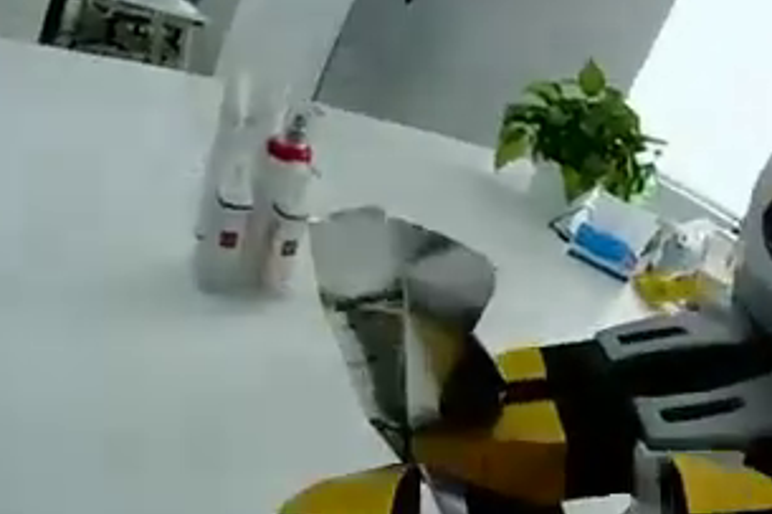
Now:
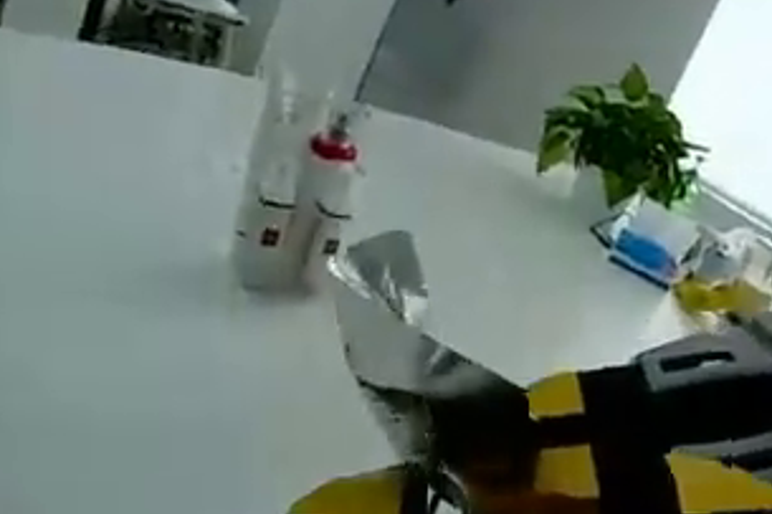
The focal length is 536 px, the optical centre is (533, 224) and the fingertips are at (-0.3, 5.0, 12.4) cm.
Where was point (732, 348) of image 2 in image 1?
[686, 324]
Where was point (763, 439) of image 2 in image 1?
[719, 392]
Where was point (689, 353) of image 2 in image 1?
[646, 329]
